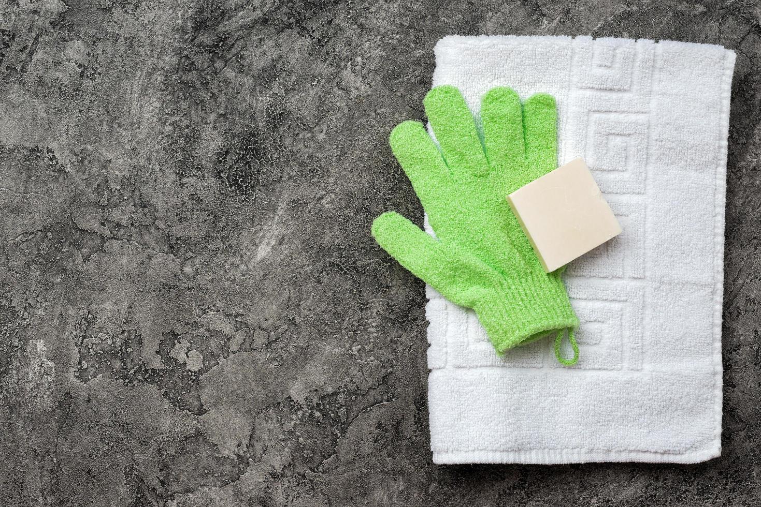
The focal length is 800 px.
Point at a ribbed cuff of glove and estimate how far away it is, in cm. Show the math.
Pixel: (526, 312)
Edges: (482, 325), (569, 299)
Size in the image = √((569 − 482)² + (325 − 299)²) = 91 px
Real size ≈ 6.5 cm
Depth = focal length × real size ÷ size in the image = 800 × 6.5 ÷ 91 = 57.1 cm
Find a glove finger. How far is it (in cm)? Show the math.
Pixel: (431, 258)
Edges: (374, 222), (478, 290)
Size in the image = √((478 − 374)² + (290 − 222)²) = 124 px
Real size ≈ 9.2 cm
Depth = focal length × real size ÷ size in the image = 800 × 9.2 ÷ 124 = 59.4 cm
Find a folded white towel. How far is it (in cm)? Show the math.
Pixel: (613, 283)
Edges: (573, 459), (637, 43)
Size in the image = √((637 − 573)² + (459 − 43)²) = 421 px
Real size ≈ 31.2 cm
Depth = focal length × real size ÷ size in the image = 800 × 31.2 ÷ 421 = 59.3 cm
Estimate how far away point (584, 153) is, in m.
0.596
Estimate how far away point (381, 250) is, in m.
0.610
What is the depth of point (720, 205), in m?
0.597
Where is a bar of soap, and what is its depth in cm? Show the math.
Pixel: (564, 214)
Edges: (546, 175), (582, 254)
Size in the image = √((582 − 546)² + (254 − 175)²) = 87 px
Real size ≈ 6.2 cm
Depth = focal length × real size ÷ size in the image = 800 × 6.2 ÷ 87 = 57.0 cm
